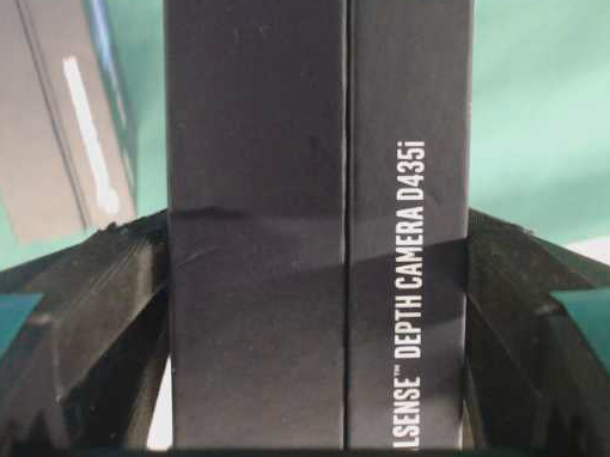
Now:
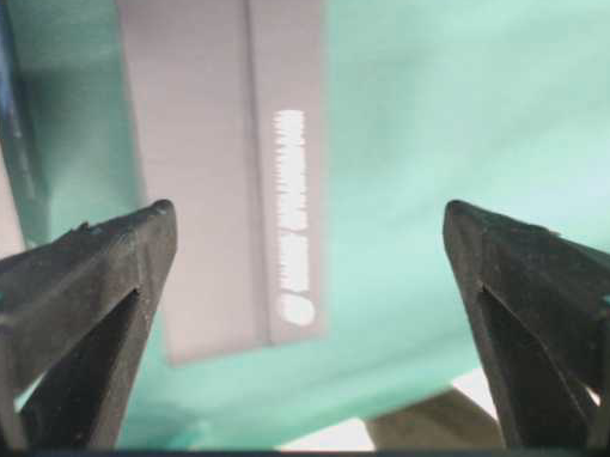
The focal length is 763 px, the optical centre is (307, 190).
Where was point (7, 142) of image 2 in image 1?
[107, 87]
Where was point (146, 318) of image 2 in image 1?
moved
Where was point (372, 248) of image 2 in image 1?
hidden
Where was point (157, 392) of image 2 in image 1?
hidden
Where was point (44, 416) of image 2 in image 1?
on the gripper
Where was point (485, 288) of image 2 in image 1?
on the gripper
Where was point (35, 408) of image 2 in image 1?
on the gripper
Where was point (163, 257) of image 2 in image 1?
moved
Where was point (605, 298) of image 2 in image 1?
on the gripper
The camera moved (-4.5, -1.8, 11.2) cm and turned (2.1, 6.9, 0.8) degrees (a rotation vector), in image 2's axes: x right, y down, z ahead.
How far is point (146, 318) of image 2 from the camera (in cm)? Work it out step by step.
Match in image 1: it moved, so can't triangulate
Estimated depth ≈ 15.9 cm
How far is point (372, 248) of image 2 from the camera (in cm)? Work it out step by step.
Match in image 1: hidden, so can't triangulate
Estimated depth ≈ 36.0 cm
